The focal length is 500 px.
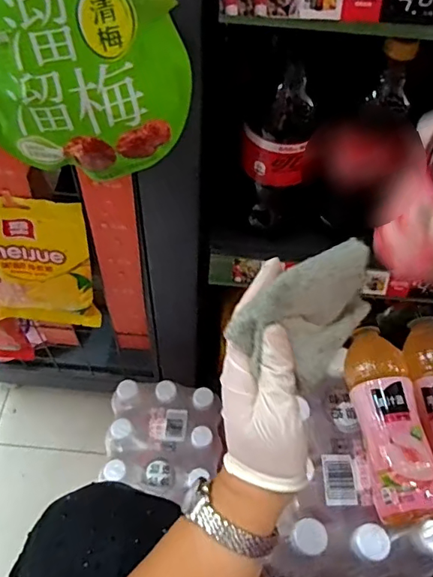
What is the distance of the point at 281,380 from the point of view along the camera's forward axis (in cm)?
31.6

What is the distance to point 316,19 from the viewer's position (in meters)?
0.351

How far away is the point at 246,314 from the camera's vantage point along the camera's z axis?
322 mm

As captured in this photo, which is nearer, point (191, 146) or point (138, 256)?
point (191, 146)

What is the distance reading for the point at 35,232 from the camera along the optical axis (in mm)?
557

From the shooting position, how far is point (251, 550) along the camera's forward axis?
0.320m

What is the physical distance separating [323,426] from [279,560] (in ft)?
0.465

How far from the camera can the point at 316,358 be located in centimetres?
34.9

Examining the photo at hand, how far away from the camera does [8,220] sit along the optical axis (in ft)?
1.806

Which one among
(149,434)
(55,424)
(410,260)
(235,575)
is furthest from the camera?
(55,424)

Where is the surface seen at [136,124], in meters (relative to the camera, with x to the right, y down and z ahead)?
(-0.061, -0.125, 0.384)

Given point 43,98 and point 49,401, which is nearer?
point 43,98

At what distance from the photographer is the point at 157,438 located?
28.60 inches

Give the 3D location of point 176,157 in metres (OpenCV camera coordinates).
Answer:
(-0.037, -0.122, 0.470)

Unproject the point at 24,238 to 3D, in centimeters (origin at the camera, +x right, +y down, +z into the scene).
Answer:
(-21.3, -5.5, 56.3)

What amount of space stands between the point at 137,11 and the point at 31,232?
0.296 meters

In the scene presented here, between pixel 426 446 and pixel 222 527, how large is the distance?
9.53 inches

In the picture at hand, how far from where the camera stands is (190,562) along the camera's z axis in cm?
32.2

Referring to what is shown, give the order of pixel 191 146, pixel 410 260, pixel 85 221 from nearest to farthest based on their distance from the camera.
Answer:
pixel 410 260 < pixel 191 146 < pixel 85 221

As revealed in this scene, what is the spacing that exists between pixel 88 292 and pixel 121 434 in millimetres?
228

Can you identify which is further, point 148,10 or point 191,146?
point 191,146

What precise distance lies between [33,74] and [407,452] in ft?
1.438

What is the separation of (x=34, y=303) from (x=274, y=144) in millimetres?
350
